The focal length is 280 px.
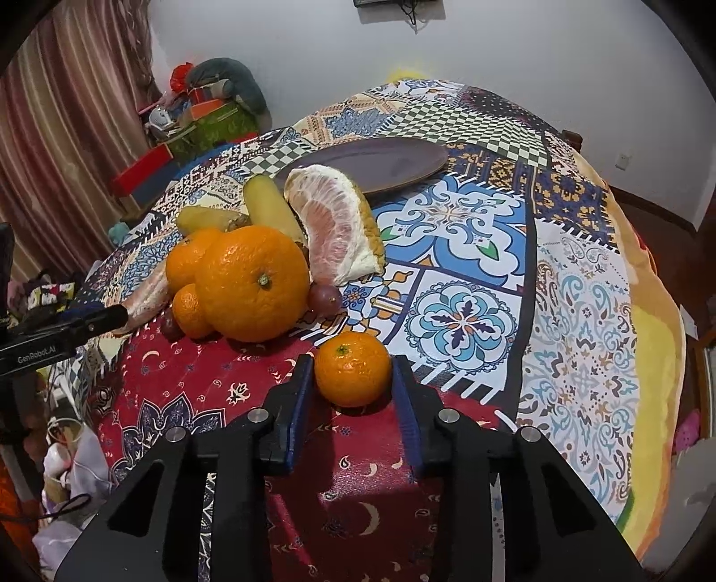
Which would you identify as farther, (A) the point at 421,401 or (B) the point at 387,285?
(B) the point at 387,285

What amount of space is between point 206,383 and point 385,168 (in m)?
0.27

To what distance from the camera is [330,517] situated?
0.272ft

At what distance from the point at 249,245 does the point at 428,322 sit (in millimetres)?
102

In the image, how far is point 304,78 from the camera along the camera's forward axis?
118.0 centimetres

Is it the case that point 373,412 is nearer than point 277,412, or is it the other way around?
point 277,412

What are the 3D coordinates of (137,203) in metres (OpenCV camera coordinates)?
(-0.854, -0.377, 0.827)

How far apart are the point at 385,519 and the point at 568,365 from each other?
12.7 centimetres

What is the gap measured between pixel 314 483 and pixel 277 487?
16 millimetres

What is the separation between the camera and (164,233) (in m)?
0.28

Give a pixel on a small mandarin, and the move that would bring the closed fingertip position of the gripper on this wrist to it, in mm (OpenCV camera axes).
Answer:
(352, 368), offset (0, -9, -25)

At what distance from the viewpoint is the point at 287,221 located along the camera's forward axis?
0.639 feet

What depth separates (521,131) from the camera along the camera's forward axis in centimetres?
34.4

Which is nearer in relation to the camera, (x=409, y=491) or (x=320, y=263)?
(x=409, y=491)

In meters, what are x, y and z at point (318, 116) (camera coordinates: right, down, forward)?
(-0.058, -0.339, 0.440)

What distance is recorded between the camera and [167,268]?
7.09 inches

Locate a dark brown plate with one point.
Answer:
[381, 164]

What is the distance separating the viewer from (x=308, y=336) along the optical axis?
0.15 metres

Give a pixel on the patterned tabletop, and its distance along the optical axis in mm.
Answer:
(582, 314), 138 mm

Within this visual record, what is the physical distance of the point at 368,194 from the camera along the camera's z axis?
8.38 inches
